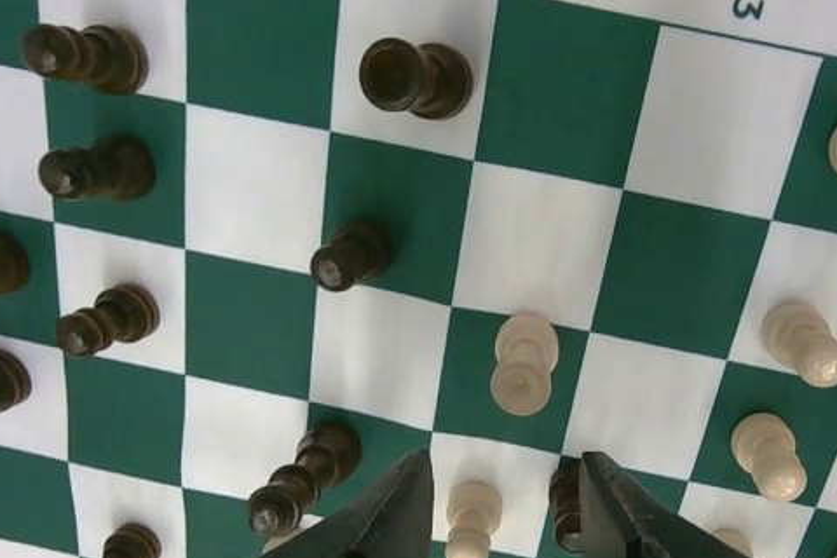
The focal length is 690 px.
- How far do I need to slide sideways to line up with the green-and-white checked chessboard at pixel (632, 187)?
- 3.2 cm right
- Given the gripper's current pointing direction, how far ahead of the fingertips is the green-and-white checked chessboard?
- 6.2 cm
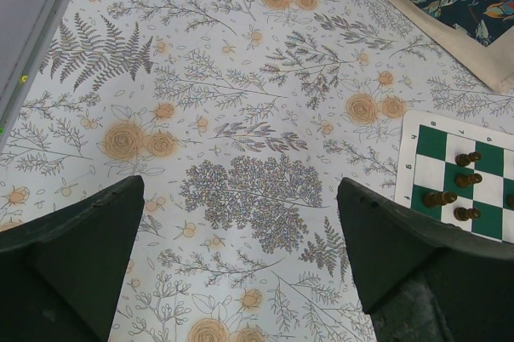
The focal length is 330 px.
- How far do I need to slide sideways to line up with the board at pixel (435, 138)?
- 23.3 cm right
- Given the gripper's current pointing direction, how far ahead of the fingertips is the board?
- 18.0 cm
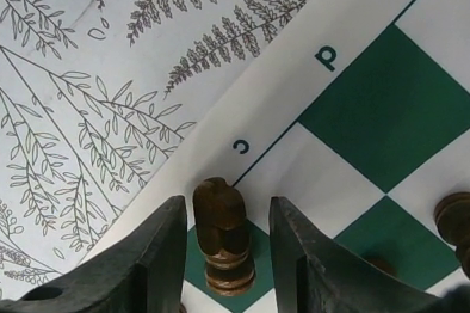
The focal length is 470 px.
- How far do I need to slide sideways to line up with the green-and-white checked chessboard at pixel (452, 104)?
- 6.3 cm right
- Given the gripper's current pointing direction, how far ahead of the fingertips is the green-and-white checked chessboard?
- 0.9 cm
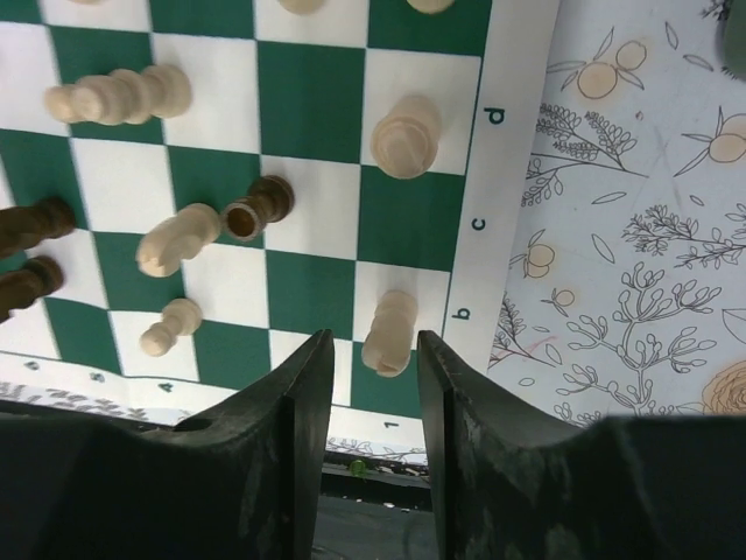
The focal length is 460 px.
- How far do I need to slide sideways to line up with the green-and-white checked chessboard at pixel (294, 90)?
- 2.6 cm left
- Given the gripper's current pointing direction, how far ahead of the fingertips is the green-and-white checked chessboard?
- 6.9 cm
